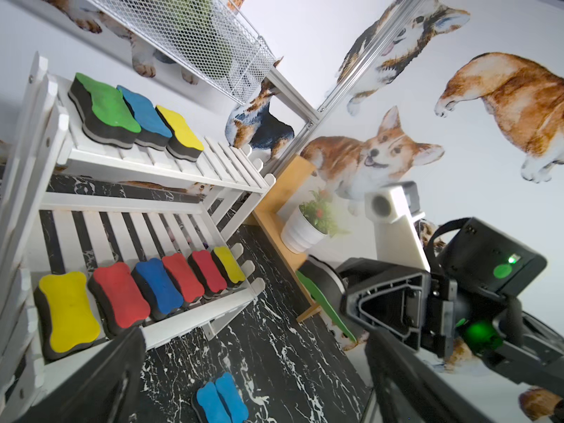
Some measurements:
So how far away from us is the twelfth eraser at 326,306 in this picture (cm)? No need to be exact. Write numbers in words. Twenty-one centimetres.
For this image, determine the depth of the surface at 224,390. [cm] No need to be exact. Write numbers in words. Thirty-nine centimetres.
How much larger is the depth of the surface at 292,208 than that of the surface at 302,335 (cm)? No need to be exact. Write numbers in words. Twenty-five centimetres.
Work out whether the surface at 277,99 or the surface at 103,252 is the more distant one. The surface at 277,99.
